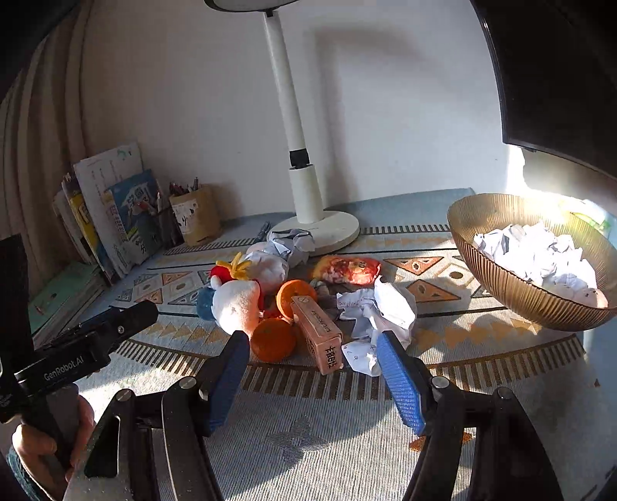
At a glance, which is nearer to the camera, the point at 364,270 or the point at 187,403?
the point at 187,403

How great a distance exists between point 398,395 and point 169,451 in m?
0.080

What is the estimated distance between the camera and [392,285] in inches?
6.25

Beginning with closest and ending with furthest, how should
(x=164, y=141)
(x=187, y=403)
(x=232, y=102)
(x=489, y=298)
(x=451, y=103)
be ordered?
(x=187, y=403) < (x=489, y=298) < (x=451, y=103) < (x=232, y=102) < (x=164, y=141)

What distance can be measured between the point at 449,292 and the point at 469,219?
0.401ft

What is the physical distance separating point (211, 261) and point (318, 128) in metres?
0.317

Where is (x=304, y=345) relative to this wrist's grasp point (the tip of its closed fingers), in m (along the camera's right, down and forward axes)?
(-0.007, 0.030, 0.082)

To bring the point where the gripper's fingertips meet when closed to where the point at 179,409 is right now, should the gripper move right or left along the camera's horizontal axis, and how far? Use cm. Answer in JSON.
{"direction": "left", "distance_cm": 4.3}

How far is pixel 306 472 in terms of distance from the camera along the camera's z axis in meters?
0.115

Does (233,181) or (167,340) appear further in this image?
(233,181)

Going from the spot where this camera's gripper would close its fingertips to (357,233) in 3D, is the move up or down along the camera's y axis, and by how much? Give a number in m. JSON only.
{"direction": "up", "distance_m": 0.099}

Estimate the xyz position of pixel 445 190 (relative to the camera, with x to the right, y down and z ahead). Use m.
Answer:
(0.268, -0.165, 0.401)

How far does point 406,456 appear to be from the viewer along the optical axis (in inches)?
4.38

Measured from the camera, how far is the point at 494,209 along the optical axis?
274mm

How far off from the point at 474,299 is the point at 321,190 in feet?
1.157

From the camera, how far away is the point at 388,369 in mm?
92

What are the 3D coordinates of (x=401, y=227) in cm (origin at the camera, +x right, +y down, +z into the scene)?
(15.3, -7.8, 38.1)

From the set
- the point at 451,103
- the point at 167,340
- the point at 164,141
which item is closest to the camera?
the point at 167,340

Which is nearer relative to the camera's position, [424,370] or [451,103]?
[424,370]

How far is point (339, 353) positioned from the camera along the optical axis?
6.86 inches

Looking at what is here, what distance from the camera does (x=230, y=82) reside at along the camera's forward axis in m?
0.351

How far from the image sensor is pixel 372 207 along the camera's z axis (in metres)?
0.441

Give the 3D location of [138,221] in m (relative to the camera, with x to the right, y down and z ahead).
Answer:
(-0.425, -0.128, 0.463)

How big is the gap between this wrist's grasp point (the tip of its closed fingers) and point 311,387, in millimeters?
70

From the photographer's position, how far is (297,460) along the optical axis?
0.124 metres

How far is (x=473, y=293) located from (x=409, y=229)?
18.1 centimetres

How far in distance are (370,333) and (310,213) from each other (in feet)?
0.948
